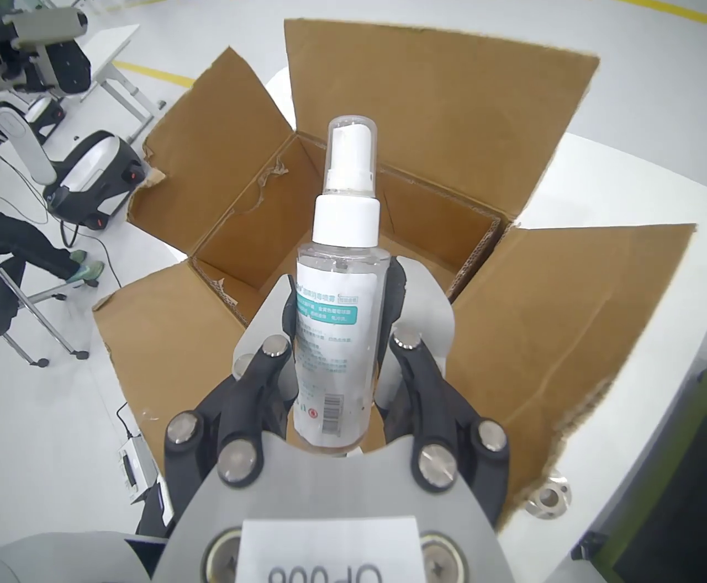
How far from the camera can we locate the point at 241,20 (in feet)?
7.219

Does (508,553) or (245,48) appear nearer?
(508,553)

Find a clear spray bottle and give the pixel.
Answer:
(340, 275)

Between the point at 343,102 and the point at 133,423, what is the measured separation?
65.46 inches

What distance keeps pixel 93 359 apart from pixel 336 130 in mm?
2066

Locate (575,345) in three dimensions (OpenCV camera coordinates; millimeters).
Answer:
(127, 33, 135)

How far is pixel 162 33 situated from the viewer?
9.080 ft

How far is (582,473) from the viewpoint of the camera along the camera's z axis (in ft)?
0.877

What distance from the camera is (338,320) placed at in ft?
0.324

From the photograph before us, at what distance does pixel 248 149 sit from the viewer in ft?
1.071

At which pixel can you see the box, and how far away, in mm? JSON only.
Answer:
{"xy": [441, 98], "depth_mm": 210}

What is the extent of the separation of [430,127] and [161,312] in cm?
33.1

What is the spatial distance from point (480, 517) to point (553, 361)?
0.419 feet

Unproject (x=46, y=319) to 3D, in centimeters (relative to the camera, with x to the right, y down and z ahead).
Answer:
(-197.4, 22.8, 166.8)

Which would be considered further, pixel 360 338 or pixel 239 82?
pixel 239 82

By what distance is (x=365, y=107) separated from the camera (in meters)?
0.266

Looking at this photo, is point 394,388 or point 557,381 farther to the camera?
point 557,381

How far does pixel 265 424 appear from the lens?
0.070m

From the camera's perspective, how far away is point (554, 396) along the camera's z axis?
129mm
